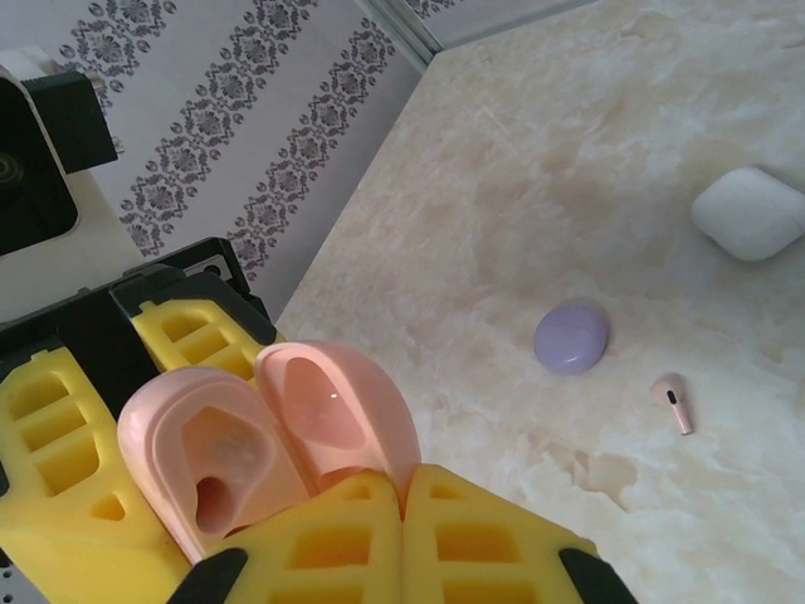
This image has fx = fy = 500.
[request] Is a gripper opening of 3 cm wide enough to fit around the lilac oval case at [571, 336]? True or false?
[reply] false
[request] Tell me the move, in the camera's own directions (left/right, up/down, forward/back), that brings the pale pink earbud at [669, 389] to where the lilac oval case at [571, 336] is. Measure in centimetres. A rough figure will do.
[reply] left 4 cm, up 3 cm, forward 5 cm
